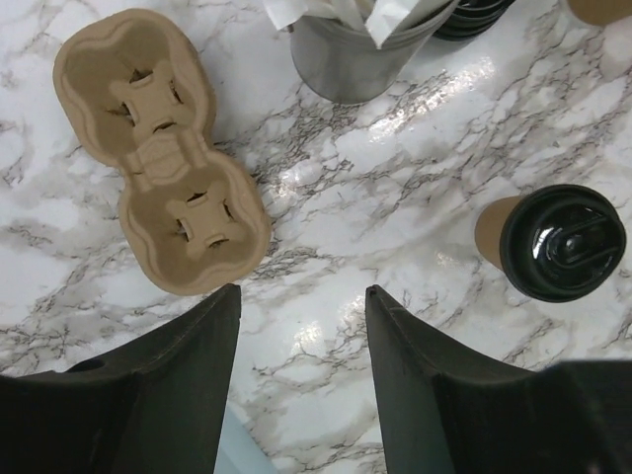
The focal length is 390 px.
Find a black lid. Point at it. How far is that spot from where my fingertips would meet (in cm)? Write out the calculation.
Where the fingertips would meet: pixel (302, 290), depth ≈ 14.9 cm
Black lid: pixel (563, 239), depth ≈ 27.2 cm
Forward = object depth - fingertip depth = 27.2 - 14.9 = 12.3 cm
Right of the fingertips ≈ 18.0 cm
Down from the fingertips ≈ -2.0 cm
Distance = √(forward² + right² + down²) = √(12.3² + 18.0² + (-2.0)²) = 21.9 cm
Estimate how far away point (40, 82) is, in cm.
34.5
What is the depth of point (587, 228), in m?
0.272
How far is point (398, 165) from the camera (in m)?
0.365
